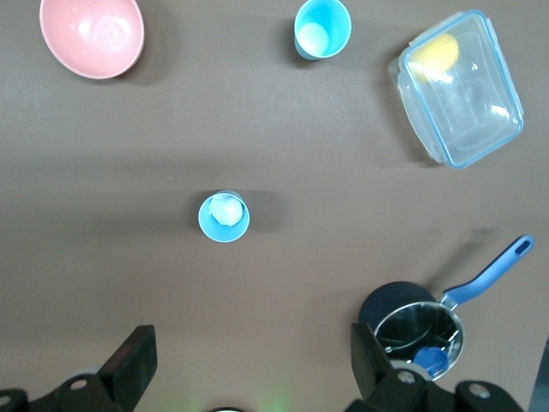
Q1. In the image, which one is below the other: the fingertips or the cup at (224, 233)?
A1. the fingertips

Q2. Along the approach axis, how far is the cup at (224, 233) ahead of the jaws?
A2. around 0.371 meters

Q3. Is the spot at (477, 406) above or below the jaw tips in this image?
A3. below

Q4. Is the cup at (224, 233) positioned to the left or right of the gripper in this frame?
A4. left

